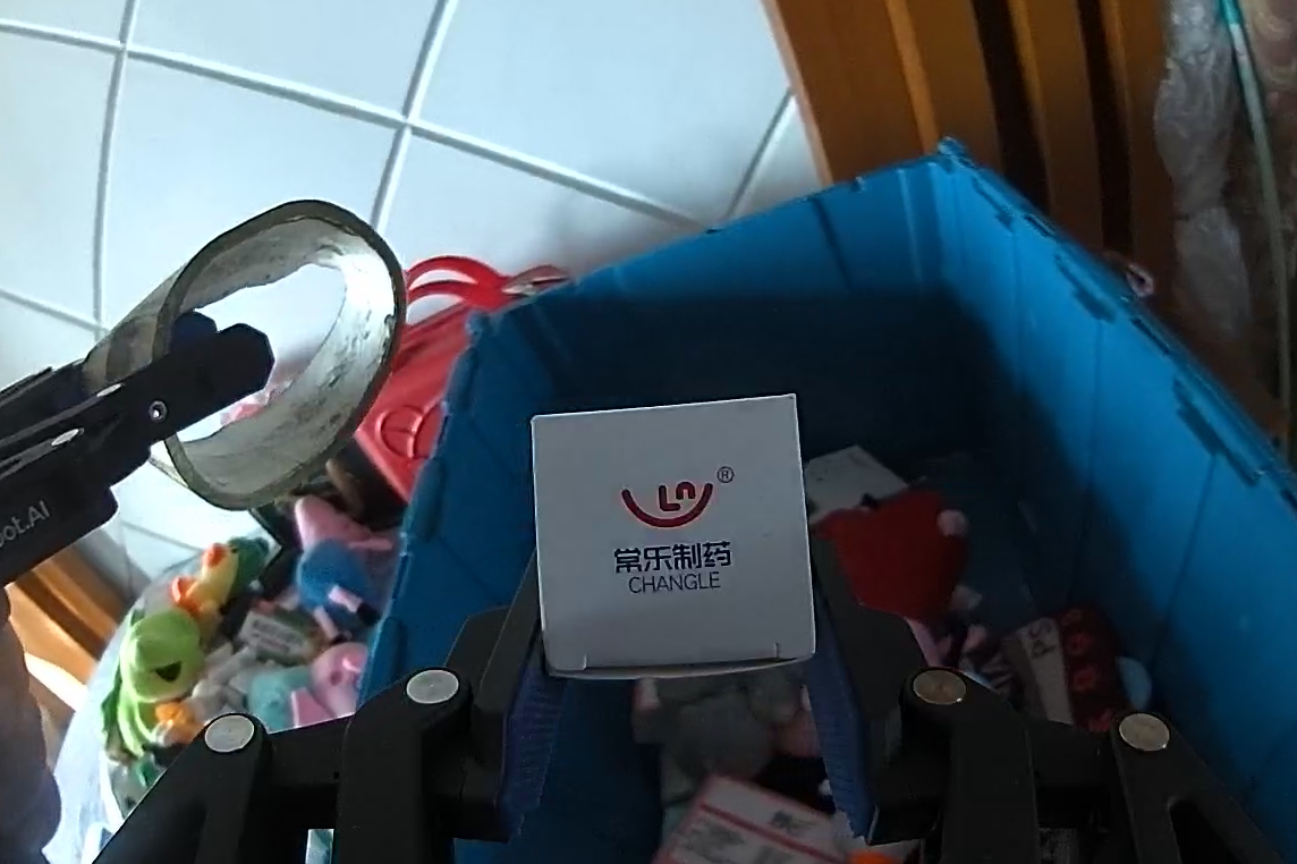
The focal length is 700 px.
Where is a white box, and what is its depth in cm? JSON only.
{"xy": [674, 539], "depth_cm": 8.9}
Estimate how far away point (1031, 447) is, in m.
0.450
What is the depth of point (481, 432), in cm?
45.1
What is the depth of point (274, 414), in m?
0.200
